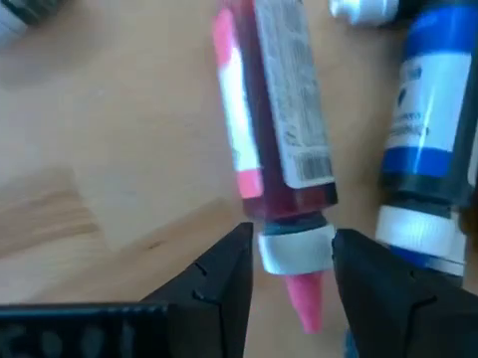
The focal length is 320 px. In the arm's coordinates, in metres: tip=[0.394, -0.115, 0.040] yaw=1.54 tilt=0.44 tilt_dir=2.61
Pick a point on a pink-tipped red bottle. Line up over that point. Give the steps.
Pink-tipped red bottle: at (282, 163)
Going straight down, the gripper lands at: (296, 238)
Offset right in the image ≈ -0.006 m
Offset up in the image ≈ 0.025 m
Image right, in the arm's axes = (cos(yaw), sin(yaw)) = (cos(1.54), sin(1.54)) = (0.031, 1.000)
Image up, in the arm's axes = (-sin(yaw), cos(yaw)) = (-1.000, 0.031)
Move = offset right * image right + offset up * image up = -0.006 * (0.031, 1.000) + 0.025 * (-1.000, 0.031) = (-0.025, -0.005) m
Target = tip + move = (0.394, -0.115) + (-0.025, -0.005) = (0.369, -0.120) m
Length of the move = sqrt((-0.025)^2 + (-0.005)^2) = 0.025 m
Lined up to begin with (within 0.02 m)? 0.025 >= 0.02, so no
